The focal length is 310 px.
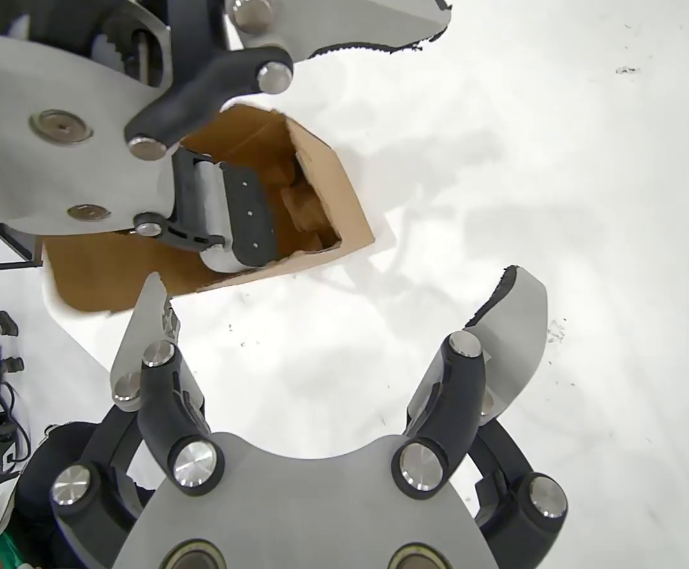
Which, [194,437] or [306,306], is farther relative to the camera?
[306,306]

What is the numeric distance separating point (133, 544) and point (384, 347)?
218 mm

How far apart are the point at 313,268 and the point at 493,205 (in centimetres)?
14.9

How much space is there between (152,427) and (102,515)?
0.065 ft

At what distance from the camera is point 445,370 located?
0.078m

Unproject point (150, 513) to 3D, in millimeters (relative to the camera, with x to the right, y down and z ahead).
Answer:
(-33, 40, 52)

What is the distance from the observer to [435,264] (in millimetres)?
233

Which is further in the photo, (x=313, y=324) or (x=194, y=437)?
(x=313, y=324)

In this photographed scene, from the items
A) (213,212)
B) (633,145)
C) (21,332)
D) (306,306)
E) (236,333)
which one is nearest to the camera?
(213,212)

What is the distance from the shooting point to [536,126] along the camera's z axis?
194 mm

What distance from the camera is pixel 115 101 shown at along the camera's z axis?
0.057 meters

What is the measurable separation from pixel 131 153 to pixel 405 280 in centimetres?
20.3

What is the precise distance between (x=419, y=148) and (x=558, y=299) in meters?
0.142

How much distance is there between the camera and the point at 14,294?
1834 mm

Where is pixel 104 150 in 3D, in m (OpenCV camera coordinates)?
(-0.059, -0.032, 0.066)

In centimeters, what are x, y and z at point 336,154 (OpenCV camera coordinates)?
(-0.9, -10.5, 24.1)

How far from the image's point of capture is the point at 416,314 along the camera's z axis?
24.3 cm

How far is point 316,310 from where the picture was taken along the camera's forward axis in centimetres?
27.2

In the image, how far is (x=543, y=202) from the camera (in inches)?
7.92

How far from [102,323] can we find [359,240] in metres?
0.379

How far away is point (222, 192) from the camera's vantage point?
136 millimetres

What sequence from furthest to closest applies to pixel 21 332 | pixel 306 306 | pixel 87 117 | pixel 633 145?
pixel 21 332 > pixel 306 306 > pixel 633 145 > pixel 87 117

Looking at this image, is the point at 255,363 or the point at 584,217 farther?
the point at 255,363
